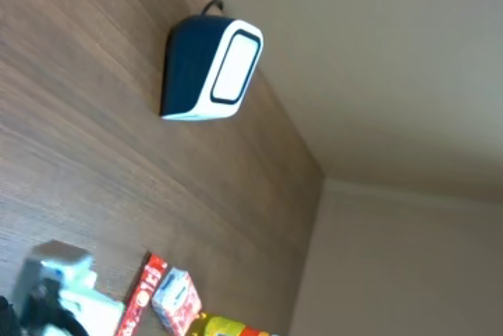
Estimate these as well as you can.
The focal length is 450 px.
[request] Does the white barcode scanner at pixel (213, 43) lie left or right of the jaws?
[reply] left
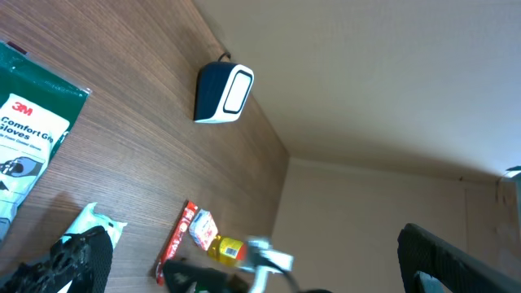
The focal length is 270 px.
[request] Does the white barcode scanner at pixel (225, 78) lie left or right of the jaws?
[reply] left
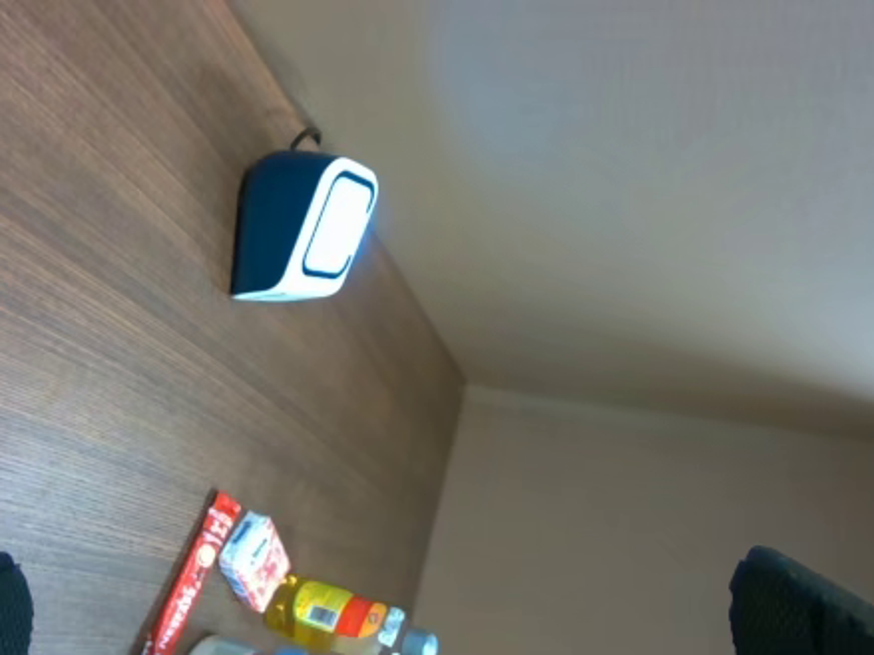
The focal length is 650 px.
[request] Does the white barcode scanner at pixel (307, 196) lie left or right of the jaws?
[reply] left
